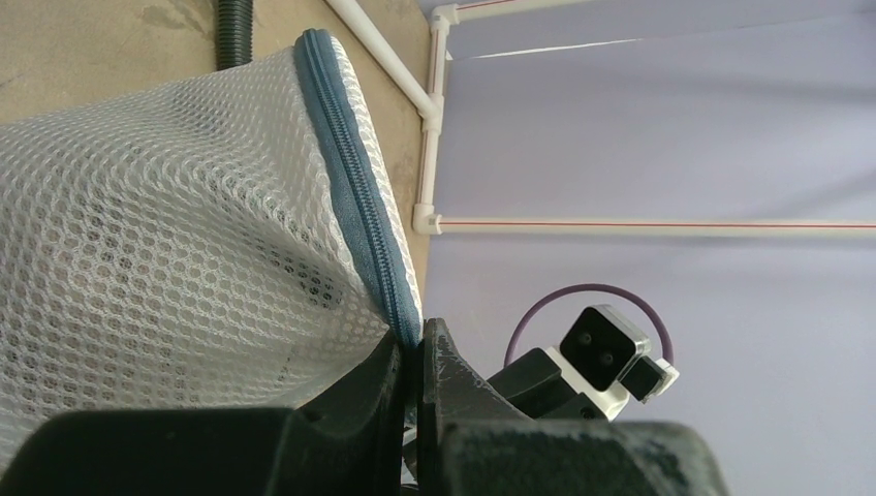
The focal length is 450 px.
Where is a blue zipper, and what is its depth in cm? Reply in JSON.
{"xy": [360, 195], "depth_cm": 11.8}
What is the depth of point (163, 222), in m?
0.127
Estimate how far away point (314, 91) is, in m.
0.126
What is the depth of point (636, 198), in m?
0.759
